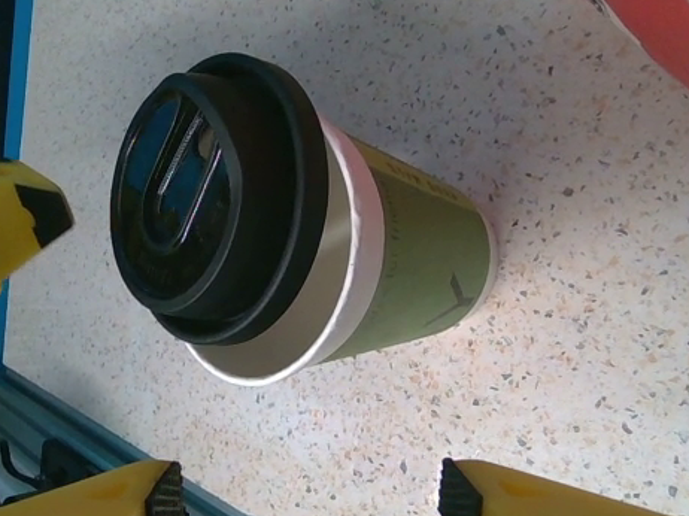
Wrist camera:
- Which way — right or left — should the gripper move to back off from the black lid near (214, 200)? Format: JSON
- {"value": "right"}
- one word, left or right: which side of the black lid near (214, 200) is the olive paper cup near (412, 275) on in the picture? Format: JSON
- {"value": "right"}
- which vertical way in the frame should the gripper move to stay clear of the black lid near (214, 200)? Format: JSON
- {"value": "down"}
